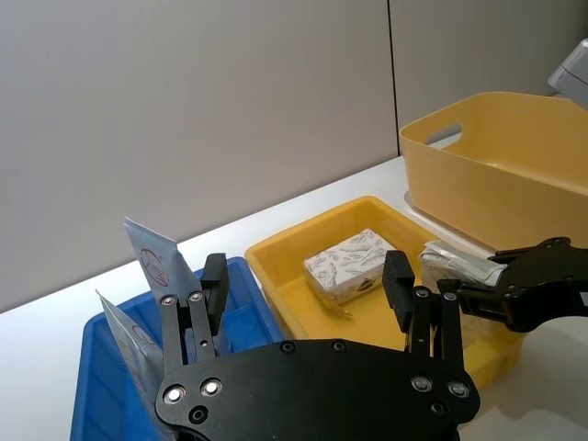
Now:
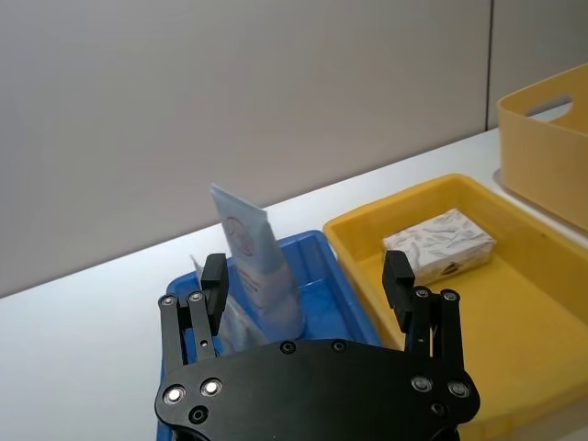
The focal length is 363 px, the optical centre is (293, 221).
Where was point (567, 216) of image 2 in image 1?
[463, 230]
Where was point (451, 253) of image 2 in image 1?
[364, 270]
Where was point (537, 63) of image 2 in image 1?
[435, 97]
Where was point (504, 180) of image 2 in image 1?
[413, 201]
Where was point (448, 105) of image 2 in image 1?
[363, 133]
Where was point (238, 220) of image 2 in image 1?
[151, 252]
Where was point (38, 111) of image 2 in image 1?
out of view
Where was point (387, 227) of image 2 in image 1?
[307, 249]
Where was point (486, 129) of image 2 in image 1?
[398, 154]
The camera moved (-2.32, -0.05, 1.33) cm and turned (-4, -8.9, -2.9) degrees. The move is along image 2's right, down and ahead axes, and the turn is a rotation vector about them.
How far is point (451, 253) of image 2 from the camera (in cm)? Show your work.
Match in image 1: (364, 270)
Lens distortion: small
Corrected for the turn = (364, 270) rotated by (4, 8.9, 2.9) degrees = (422, 251)
Parallax in x = 422 − 451 = -29 px
Pixels from centre = 422 − 293 = 129 px
Depth = (focal length × move right − pixels from centre × move ahead) ÷ parallax = (363 × (-2.32) − 129 × 1.33) ÷ (-29) = (-842.16 − 171.57) ÷ (-29) = -1013.73 ÷ (-29) = 35.0 cm
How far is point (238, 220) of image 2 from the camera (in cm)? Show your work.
Match in image 1: (151, 252)
Lens distortion: small
Corrected for the turn = (151, 252) rotated by (4, 8.9, 2.9) degrees = (212, 220)
Parallax in x = 212 − 238 = -26 px
Pixels from centre = 212 − 293 = -81 px
Depth = (focal length × move right − pixels from centre × move ahead) ÷ parallax = (363 × (-2.32) − (-81) × 1.33) ÷ (-26) = (-842.16 − (-107.73)) ÷ (-26) = -734.43 ÷ (-26) = 28.2 cm
